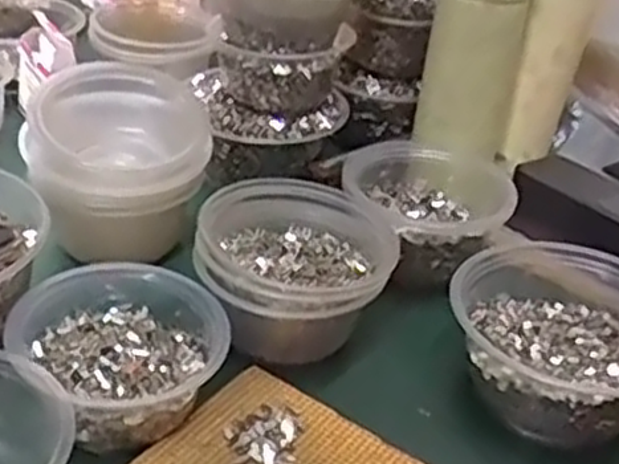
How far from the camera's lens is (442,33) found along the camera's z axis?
645 mm

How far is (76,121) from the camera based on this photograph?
621 mm

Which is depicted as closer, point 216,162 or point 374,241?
point 374,241

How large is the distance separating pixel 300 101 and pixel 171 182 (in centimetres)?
13.7

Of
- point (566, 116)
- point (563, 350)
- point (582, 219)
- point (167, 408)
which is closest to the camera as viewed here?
point (167, 408)

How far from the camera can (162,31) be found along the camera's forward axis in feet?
2.75

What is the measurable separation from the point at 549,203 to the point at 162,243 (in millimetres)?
278

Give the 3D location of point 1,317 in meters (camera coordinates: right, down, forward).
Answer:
(-0.166, 0.046, 0.464)

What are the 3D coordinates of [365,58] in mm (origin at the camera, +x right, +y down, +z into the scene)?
(46, -143, 738)

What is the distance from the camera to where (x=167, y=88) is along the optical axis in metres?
0.60

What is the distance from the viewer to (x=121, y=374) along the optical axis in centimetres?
44.6

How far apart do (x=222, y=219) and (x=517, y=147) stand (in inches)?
10.94

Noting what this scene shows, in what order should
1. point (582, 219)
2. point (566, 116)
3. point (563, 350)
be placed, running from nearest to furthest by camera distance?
point (563, 350)
point (582, 219)
point (566, 116)

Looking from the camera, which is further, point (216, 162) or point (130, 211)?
point (216, 162)

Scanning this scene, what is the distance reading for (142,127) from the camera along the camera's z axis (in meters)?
0.61

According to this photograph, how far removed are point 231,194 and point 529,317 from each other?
0.20 metres

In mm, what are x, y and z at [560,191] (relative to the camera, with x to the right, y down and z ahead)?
(176, -28, 633)

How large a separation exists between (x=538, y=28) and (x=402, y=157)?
0.13m

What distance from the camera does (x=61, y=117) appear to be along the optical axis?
2.027 feet

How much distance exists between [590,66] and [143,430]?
0.54m

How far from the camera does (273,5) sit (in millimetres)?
626

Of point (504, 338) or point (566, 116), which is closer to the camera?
point (504, 338)

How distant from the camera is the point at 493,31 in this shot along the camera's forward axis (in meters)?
0.63
